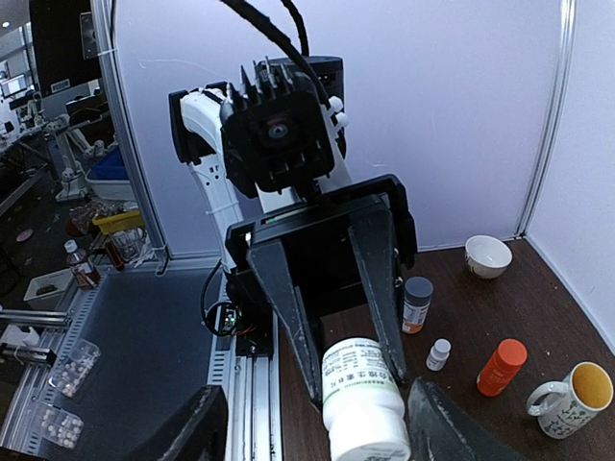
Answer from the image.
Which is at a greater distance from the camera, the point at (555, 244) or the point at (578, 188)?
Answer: the point at (555, 244)
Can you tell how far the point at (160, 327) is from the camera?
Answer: approx. 61.1 centimetres
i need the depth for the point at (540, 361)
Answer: approx. 49.0 centimetres
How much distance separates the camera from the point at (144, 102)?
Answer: approx. 57.3 centimetres
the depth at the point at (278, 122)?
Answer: approx. 11.0 centimetres
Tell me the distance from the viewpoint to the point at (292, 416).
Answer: approx. 46.3 centimetres
